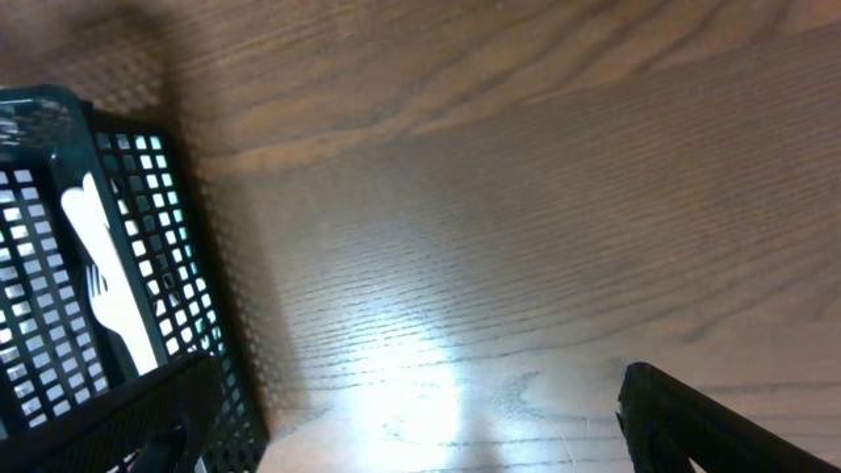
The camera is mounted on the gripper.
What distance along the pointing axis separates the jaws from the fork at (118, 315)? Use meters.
0.190 meters.
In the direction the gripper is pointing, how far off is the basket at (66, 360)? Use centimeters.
16.1 centimeters.
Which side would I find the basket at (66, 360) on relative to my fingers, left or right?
Left.
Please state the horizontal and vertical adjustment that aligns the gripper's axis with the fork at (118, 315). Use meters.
Left 0.225 meters, down 0.116 meters.
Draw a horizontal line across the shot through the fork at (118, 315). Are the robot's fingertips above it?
No.
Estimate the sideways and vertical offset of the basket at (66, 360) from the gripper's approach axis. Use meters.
Left 0.248 meters, down 0.134 meters.
